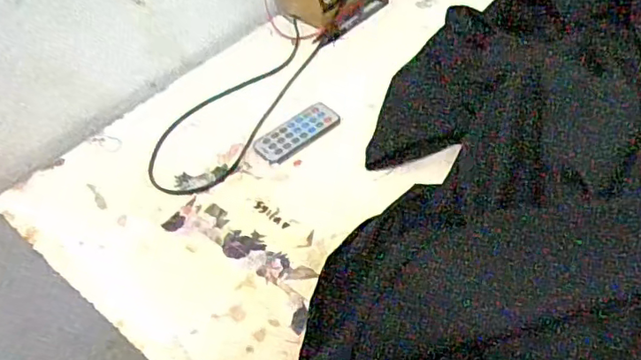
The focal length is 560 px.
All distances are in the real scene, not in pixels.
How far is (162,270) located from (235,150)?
13.9 centimetres

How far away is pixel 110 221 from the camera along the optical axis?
1.842ft

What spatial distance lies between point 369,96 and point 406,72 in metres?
0.06

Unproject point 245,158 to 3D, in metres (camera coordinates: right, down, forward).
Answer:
(-0.068, -0.020, 0.576)

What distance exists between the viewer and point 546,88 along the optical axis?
0.47 m

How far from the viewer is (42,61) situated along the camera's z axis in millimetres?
585

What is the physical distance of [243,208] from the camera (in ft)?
1.76

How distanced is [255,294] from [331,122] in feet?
0.64

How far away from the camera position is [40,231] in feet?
1.85

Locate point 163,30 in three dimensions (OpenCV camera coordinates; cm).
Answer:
(-16.2, -16.0, 66.6)

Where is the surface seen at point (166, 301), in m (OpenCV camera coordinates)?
(-0.120, 0.099, 0.491)

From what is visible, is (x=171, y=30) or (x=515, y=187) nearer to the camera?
(x=515, y=187)

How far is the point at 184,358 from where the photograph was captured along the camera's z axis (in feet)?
1.49

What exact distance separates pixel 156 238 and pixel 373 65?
0.29 meters

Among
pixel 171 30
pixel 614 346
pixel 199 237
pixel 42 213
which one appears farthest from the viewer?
pixel 171 30

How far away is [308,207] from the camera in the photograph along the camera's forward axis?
20.49 inches

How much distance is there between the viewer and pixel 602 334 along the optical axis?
1.164 ft

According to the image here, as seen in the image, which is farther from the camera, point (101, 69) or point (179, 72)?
point (179, 72)

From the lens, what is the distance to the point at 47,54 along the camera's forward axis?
583 mm

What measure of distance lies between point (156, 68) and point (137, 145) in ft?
0.33

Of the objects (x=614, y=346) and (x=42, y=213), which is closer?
(x=614, y=346)

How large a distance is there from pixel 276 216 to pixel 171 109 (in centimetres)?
20.3

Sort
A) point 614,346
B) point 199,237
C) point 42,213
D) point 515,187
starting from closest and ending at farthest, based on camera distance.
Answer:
point 614,346 < point 515,187 < point 199,237 < point 42,213
